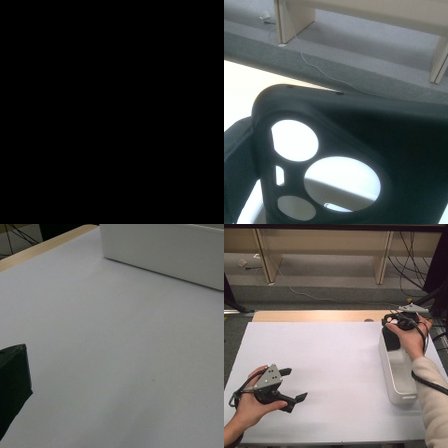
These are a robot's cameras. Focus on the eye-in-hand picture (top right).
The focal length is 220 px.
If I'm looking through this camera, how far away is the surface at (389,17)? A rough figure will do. Estimated at 5 ft.
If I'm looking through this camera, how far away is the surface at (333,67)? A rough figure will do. Estimated at 5 ft.
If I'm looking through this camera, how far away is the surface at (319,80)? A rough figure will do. Estimated at 5 ft.
